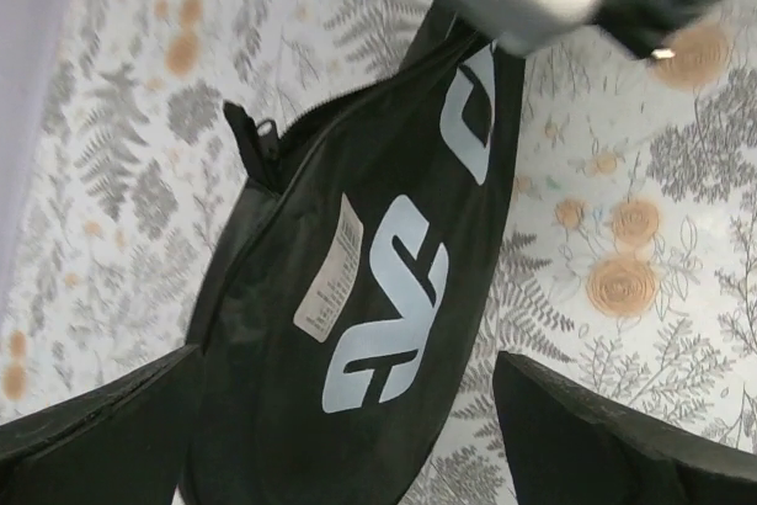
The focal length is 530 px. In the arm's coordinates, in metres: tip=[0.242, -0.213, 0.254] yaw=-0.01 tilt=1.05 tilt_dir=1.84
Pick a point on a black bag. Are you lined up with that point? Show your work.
Black bag: at (341, 302)
Spot straight below the gripper: (495, 364)
Error right in the image ≈ -0.034 m
Error up in the image ≈ 0.027 m
Image right, in the arm's axes = (cos(yaw), sin(yaw)) = (cos(-0.01), sin(-0.01)) = (1.000, -0.010)
Image up, in the arm's axes = (-sin(yaw), cos(yaw)) = (0.010, 1.000)
Move = error right × image right + error up × image up = -0.034 × (1.000, -0.010) + 0.027 × (0.010, 1.000) = (-0.034, 0.027) m
Goal = tip + move = (0.242, -0.213) + (-0.034, 0.027) = (0.208, -0.186) m
Distance to move = √((-0.034)² + 0.027²) = 0.043 m
Lined up (within 0.02 m)? 0.043 ≥ 0.02, so no
